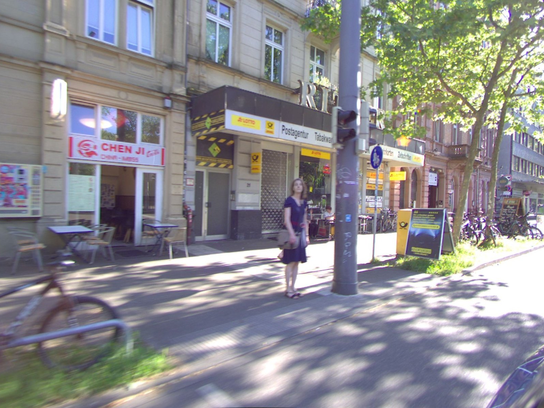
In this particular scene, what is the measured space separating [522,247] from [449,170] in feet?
40.6

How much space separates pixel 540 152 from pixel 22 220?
49559mm

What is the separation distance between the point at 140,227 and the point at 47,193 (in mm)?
2432

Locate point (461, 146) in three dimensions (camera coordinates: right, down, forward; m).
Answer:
(12.38, -3.61, 22.63)

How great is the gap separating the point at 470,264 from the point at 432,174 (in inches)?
603

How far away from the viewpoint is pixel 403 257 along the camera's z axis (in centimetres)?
921

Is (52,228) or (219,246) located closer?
(52,228)

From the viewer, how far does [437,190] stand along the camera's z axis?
2331 cm

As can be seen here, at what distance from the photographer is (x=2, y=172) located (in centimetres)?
677

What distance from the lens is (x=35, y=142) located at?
7.35 m

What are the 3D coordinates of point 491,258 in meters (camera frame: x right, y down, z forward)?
(5.67, 1.36, 9.03)

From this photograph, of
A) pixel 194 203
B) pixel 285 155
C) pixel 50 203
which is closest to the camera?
pixel 50 203

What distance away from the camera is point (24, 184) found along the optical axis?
704 centimetres

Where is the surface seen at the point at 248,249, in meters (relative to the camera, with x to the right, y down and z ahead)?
(-0.67, 1.23, 9.48)

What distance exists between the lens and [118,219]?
10917 millimetres

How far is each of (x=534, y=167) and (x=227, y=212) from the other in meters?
41.9

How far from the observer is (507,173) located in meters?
33.8

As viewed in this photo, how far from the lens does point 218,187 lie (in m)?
11.0

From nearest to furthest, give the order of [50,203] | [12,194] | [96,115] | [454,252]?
[12,194]
[50,203]
[96,115]
[454,252]

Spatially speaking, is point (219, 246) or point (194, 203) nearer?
point (219, 246)

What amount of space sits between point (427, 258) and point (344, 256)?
6.62ft

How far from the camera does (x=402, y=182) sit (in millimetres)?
19271

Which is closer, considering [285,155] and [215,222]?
[215,222]
